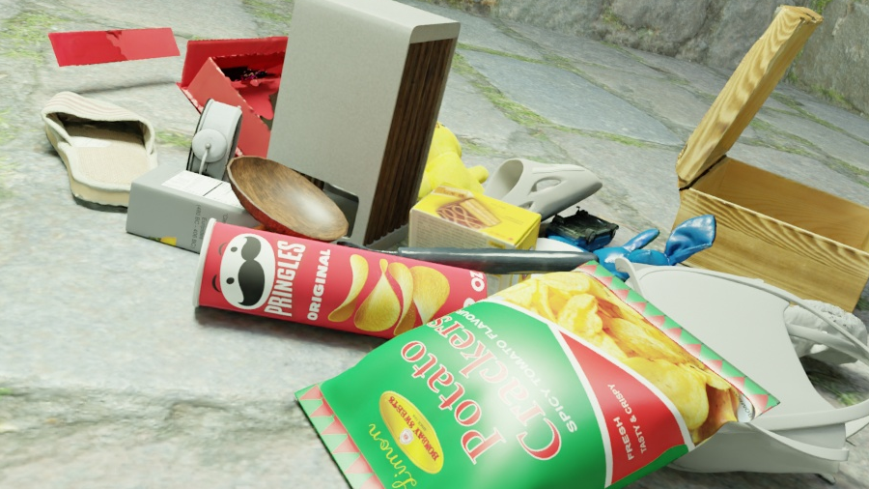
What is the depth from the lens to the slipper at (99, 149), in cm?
89.6
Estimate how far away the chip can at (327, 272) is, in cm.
70.3
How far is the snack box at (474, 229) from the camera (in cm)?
81.8
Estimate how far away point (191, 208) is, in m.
0.77
